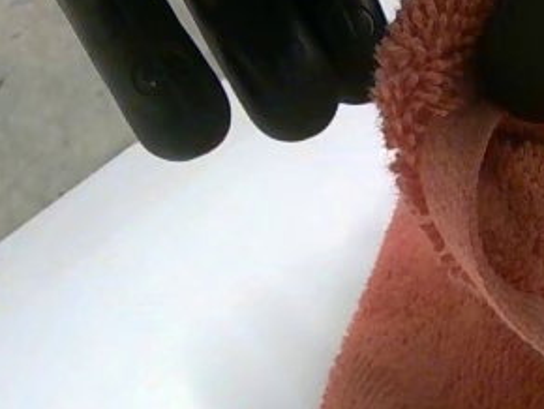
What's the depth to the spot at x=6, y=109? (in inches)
23.7
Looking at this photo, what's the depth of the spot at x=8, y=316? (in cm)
47.3
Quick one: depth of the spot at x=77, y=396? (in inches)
13.6
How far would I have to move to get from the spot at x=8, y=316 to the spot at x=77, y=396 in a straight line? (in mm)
148
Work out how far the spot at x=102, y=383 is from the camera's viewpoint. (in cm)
34.4
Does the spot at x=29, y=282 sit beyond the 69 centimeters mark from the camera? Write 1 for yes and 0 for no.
0
